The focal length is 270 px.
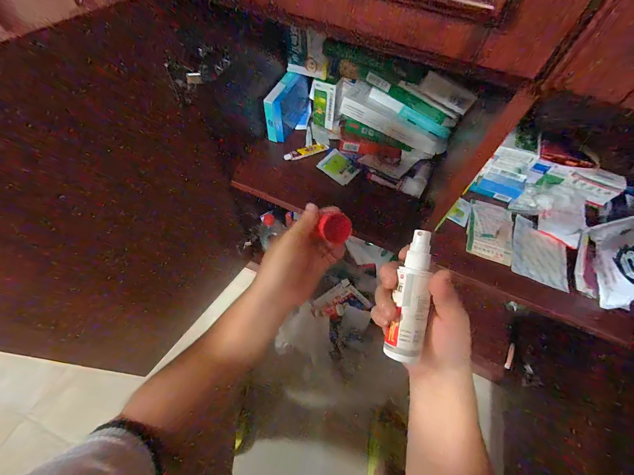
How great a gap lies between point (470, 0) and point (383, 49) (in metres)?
0.147

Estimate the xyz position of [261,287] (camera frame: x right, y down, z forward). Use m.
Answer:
(-0.055, 0.050, 0.273)

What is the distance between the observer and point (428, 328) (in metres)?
0.253

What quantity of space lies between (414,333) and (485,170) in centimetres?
46.2

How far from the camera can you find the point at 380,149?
1.960ft

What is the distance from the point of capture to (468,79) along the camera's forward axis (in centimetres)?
49.1

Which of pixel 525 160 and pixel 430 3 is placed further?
pixel 525 160

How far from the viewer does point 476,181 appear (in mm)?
582

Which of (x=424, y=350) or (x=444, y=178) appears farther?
(x=444, y=178)

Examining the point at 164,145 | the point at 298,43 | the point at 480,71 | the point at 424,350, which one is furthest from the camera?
the point at 298,43

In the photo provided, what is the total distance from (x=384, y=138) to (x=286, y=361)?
587mm

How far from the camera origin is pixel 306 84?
0.651 m

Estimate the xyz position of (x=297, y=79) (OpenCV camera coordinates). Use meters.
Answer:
(-0.043, -0.355, 0.617)

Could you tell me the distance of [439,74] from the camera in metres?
0.509

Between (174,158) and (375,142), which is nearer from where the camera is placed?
(174,158)

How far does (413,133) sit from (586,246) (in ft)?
1.305

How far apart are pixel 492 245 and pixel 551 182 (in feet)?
0.709

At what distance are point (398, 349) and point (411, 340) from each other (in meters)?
0.015

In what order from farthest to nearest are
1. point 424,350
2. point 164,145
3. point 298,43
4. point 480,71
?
point 298,43, point 480,71, point 164,145, point 424,350

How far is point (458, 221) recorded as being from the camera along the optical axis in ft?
1.839

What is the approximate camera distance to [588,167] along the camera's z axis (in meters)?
0.549

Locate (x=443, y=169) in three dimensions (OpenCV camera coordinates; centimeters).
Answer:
(25.3, -13.7, 54.8)

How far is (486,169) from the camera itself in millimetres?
559
